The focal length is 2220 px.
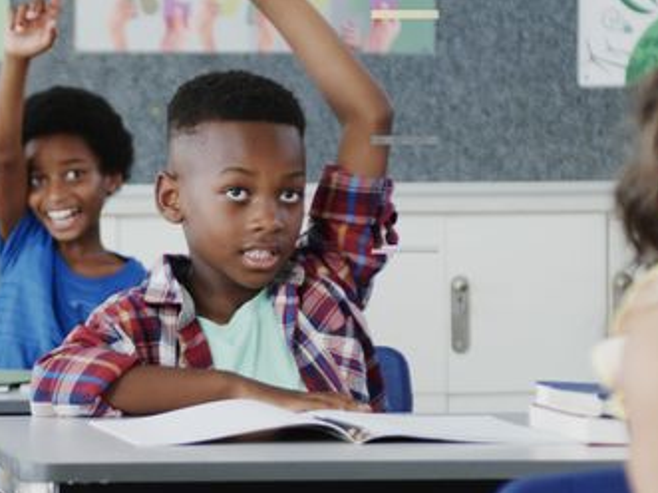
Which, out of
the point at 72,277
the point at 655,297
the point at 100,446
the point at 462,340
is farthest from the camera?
the point at 462,340

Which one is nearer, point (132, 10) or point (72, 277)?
point (72, 277)

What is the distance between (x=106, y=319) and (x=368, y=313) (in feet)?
6.53

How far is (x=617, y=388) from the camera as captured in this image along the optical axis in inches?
51.7

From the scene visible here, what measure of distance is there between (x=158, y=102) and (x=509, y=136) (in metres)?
0.72

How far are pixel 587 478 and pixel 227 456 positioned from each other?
588 millimetres

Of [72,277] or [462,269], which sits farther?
[462,269]

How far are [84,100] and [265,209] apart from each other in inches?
50.8

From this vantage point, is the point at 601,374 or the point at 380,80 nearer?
the point at 601,374

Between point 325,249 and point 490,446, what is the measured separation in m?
0.55

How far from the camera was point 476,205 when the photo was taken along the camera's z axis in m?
4.36

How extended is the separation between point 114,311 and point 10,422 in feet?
0.70

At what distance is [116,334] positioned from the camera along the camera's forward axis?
233 cm

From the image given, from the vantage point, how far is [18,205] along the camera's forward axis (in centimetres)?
328

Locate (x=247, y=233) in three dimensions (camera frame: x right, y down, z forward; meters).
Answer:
(-0.09, -0.01, 2.34)

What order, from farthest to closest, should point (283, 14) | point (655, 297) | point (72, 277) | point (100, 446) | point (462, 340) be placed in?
point (462, 340), point (72, 277), point (283, 14), point (100, 446), point (655, 297)

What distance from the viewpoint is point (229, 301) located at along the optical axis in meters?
2.39

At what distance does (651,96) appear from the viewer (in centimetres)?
147

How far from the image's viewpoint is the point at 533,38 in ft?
15.0

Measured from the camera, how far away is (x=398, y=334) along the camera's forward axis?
4322 mm

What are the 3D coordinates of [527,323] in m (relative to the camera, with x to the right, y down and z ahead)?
(0.39, 0.15, 4.36)

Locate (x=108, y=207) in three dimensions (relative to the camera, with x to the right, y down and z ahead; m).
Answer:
(-0.42, -0.07, 4.20)

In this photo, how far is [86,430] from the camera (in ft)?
6.86
